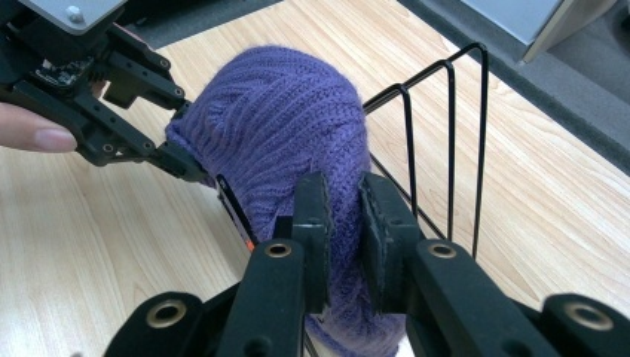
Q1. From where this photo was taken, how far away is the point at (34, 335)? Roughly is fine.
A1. 26 centimeters.

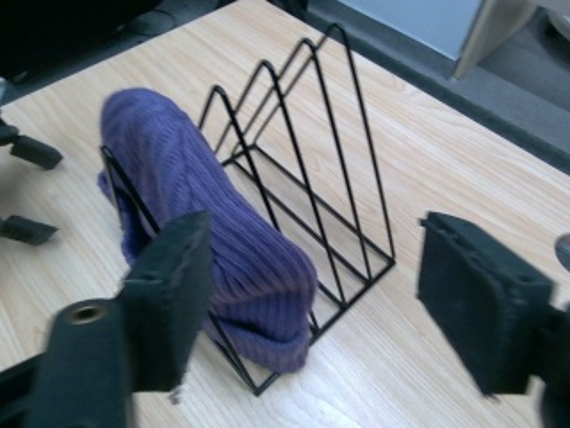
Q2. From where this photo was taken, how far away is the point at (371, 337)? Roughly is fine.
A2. 30 centimeters.

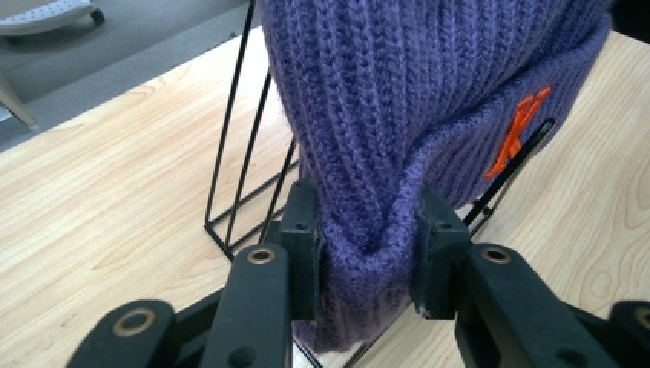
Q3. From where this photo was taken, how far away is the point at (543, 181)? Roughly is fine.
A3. 31 centimeters.

